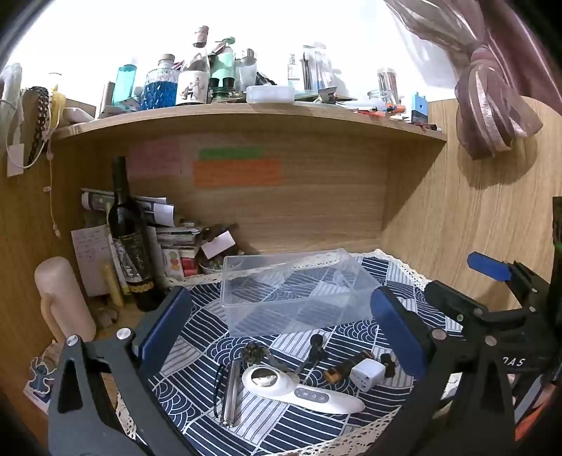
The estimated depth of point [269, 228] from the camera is 54.2 cm.
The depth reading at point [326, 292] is 42.9 cm.
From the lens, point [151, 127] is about 29.3 cm away.
